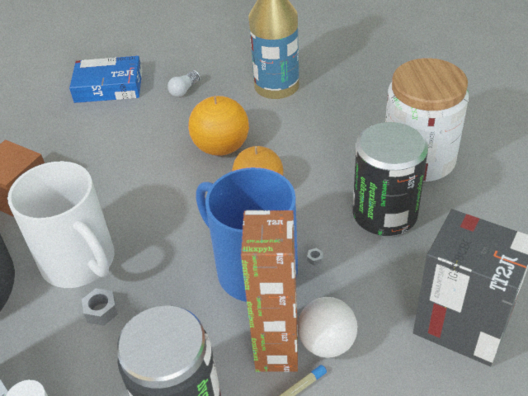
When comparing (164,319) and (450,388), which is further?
(450,388)

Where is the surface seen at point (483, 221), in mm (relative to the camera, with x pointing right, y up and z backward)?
(195, -21, -615)

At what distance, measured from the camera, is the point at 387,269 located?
2.422 feet

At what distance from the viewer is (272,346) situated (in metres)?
0.628

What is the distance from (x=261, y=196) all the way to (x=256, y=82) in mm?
278

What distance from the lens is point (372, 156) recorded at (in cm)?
70.2

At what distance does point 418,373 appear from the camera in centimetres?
65.0

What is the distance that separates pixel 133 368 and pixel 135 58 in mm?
568

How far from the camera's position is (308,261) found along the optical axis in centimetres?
74.9

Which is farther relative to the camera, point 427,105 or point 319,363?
point 427,105

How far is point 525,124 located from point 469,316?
37.1cm

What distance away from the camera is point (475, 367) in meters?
0.651

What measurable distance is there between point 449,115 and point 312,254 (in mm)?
213

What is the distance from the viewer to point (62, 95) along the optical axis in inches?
38.93

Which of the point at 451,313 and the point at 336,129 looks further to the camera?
the point at 336,129

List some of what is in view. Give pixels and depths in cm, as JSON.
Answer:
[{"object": "box", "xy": [106, 79], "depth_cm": 96.3}, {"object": "bulb", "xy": [182, 83], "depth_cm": 95.3}]

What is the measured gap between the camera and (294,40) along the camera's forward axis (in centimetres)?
90.3

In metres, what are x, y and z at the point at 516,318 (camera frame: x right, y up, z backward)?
(0.251, -0.120, -0.687)
